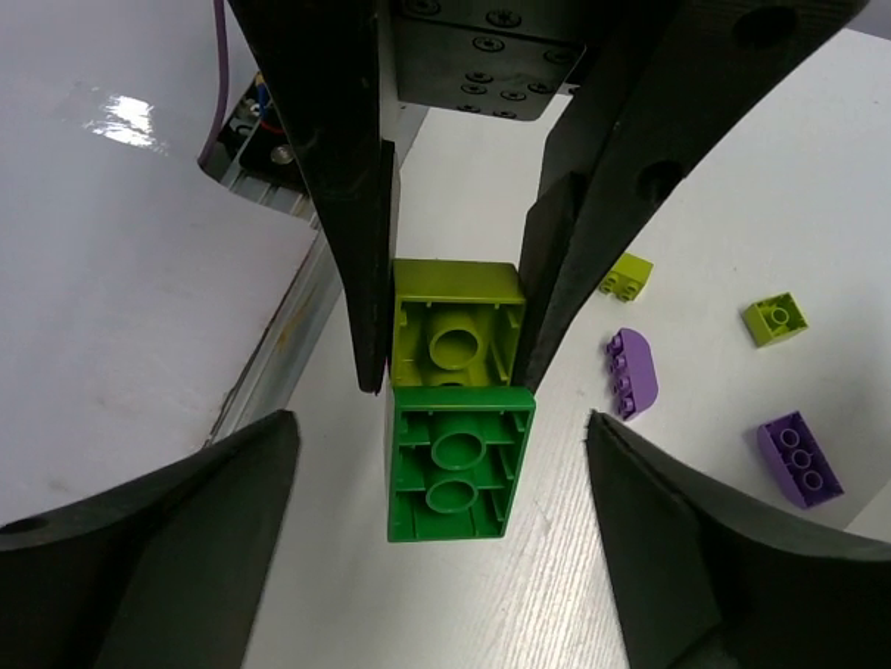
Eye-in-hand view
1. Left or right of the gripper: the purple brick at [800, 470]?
right
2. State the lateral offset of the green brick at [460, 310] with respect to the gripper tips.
right by 0.2 in
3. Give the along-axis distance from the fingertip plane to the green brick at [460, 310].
approximately 0.7 in
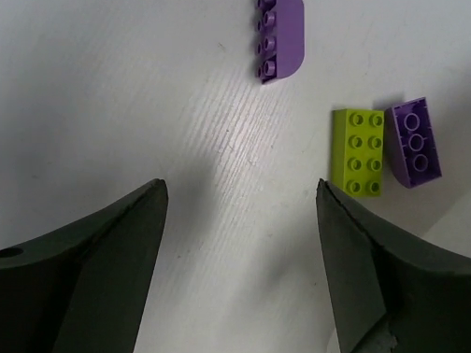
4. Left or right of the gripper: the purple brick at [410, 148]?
right
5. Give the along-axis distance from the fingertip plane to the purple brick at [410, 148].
approximately 3.6 in
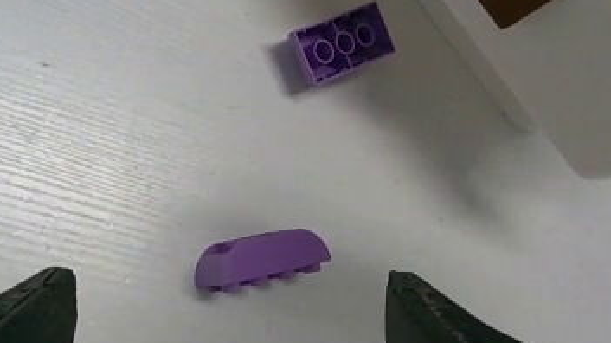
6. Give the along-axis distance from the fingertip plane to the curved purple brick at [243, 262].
approximately 4.1 in
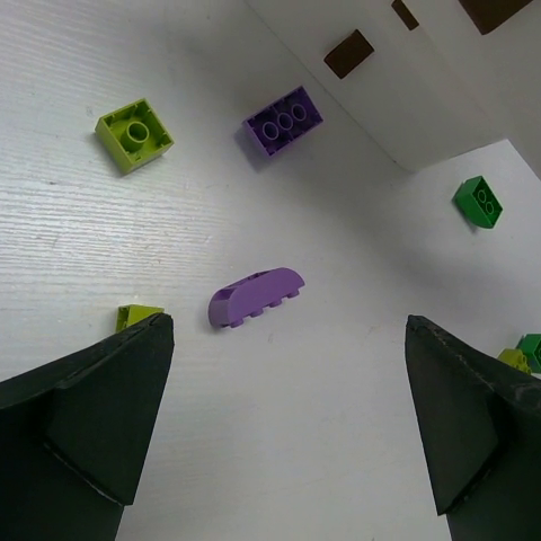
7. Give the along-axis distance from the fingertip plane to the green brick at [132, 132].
approximately 6.3 in
